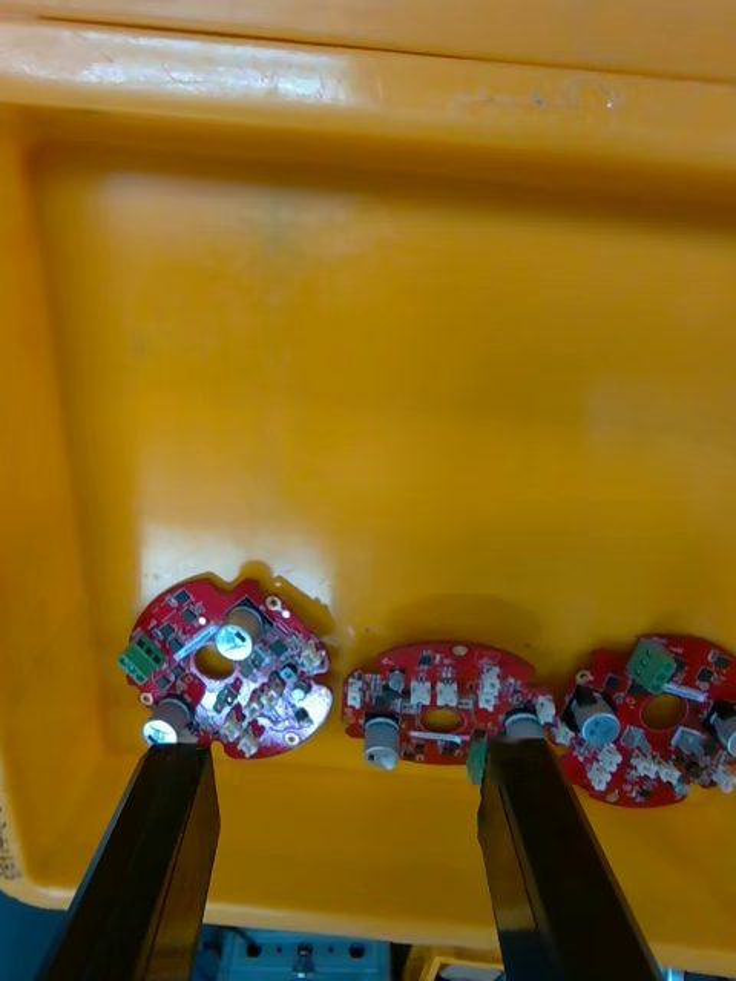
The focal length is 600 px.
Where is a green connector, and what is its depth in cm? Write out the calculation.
Pixel: (650, 666)
Edge pixels: (638, 682), (663, 648)
Span in the image = sqrt((663 - 638)**2 + (682 - 648)**2) = 42 px
Actual span ~ 1.7 cm
Depth = focal length * actual span / span in the image = 600 * 1.7 / 42 = 24.3 cm
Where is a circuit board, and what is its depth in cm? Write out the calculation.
Pixel: (275, 696)
Edge pixels: (118, 661), (322, 673)
Span in the image = sqrt((322 - 118)**2 + (673 - 661)**2) = 204 px
Actual span ~ 8.5 cm
Depth = focal length * actual span / span in the image = 600 * 8.5 / 204 = 25.0 cm
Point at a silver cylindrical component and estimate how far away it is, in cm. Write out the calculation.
Pixel: (379, 741)
Edge pixels: (381, 718), (381, 768)
Span in the image = 768 - 718 = 50 px
Actual span ~ 2.0 cm
Depth = focal length * actual span / span in the image = 600 * 2.0 / 50 = 24.0 cm
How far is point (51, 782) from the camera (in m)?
0.248
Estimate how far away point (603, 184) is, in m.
0.178
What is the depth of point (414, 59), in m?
0.119
